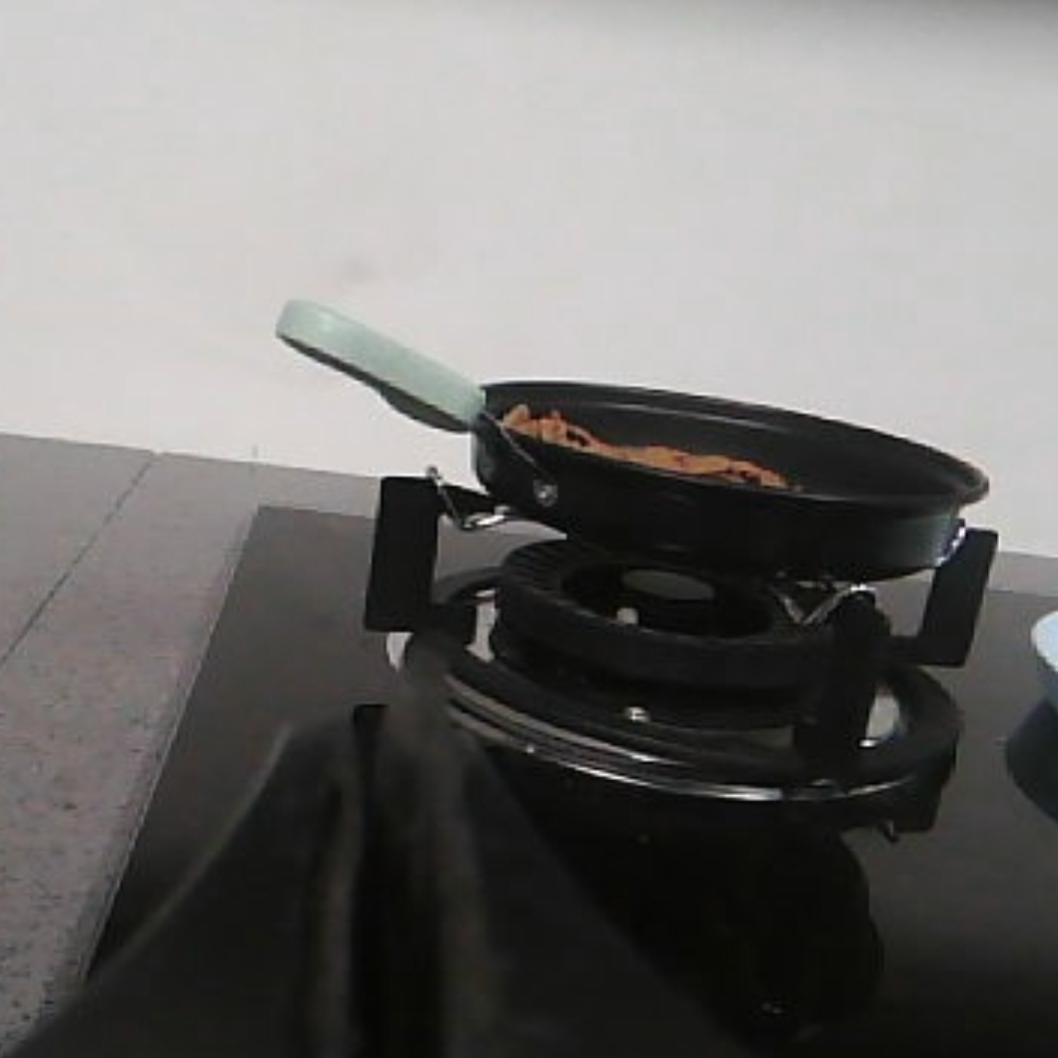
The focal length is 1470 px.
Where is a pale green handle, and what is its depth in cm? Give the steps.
Pixel: (379, 364)
Edge pixels: (278, 315), (478, 418)
Span in pixels = sqrt((478 - 278)**2 + (418 - 315)**2) = 225 px
Real span ~ 6.2 cm
Distance from the camera = focal length * real span / span in pixels = 1470 * 6.2 / 225 = 40.5 cm
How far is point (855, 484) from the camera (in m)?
0.504
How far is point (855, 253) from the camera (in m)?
0.724
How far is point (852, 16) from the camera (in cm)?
69.2
